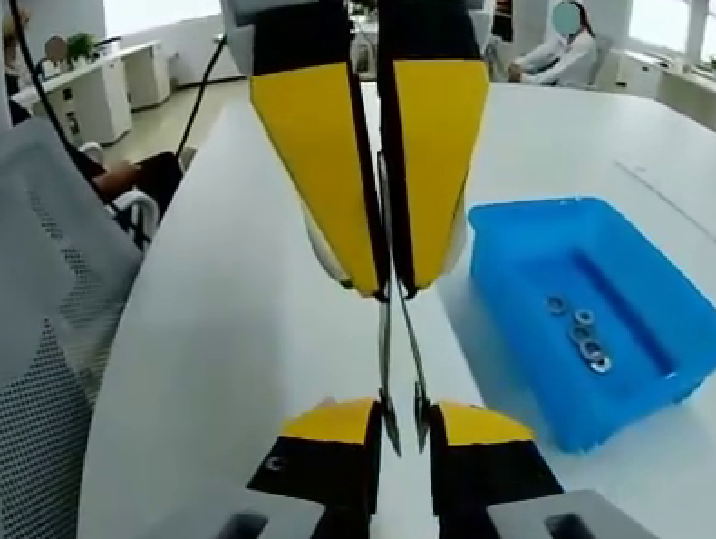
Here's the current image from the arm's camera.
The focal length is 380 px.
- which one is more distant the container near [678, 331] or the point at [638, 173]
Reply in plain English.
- Looks like the point at [638, 173].
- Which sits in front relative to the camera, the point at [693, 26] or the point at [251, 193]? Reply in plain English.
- Going with the point at [251, 193].
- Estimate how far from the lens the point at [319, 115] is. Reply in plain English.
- Maybe 71 mm.
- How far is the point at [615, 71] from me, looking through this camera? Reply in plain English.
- It's about 2712 mm away.
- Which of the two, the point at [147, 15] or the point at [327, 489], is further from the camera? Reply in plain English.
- The point at [147, 15] is further.
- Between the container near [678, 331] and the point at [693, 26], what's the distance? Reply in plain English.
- It's about 6281 mm.
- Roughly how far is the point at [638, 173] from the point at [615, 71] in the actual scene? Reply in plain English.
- About 3554 mm.
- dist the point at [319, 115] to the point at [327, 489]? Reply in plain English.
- Roughly 75 mm.
